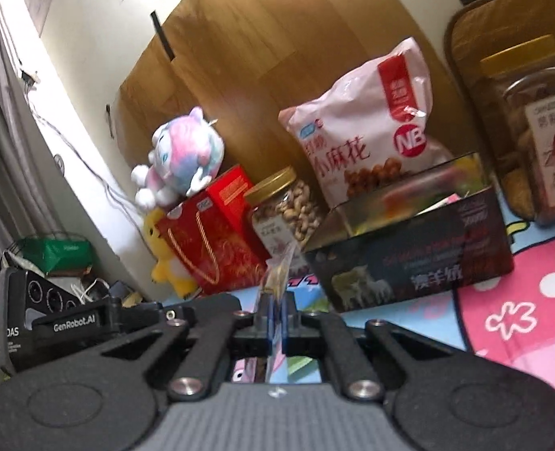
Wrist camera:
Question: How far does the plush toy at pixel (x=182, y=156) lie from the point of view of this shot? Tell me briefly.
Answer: Looks like 19.4 inches.

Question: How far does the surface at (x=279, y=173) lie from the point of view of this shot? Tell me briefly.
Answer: Looks like 17.6 inches.

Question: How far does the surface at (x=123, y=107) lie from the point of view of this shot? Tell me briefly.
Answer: Looks like 25.9 inches.

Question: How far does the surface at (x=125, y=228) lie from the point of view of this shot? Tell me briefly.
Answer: Looks like 33.9 inches.

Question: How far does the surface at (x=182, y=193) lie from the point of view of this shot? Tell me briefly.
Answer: Looks like 20.9 inches.

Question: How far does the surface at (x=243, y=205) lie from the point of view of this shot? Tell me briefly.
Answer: Looks like 20.1 inches.

